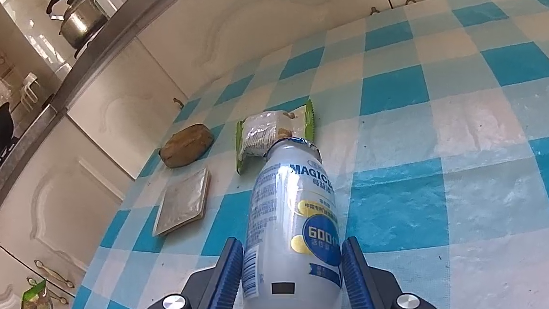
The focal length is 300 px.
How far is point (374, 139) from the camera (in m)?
0.197
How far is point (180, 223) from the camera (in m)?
0.232
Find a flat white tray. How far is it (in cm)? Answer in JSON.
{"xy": [186, 202], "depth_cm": 24.6}
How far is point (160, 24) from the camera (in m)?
0.420
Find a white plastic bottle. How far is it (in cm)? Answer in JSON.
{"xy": [294, 233], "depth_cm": 11.2}
